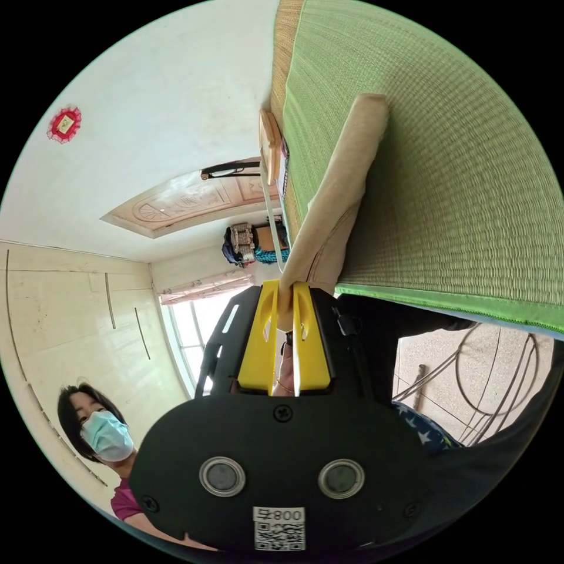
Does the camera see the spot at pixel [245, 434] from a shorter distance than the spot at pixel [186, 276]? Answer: yes
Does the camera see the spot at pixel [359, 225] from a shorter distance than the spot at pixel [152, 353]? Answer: yes
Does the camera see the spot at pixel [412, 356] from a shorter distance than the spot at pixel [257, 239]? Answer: yes
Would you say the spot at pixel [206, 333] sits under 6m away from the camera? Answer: yes
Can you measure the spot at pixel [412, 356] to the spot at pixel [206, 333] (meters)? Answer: Somewhere around 3.85m.
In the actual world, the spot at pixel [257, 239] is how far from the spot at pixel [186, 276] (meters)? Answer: My estimate is 1.91m.
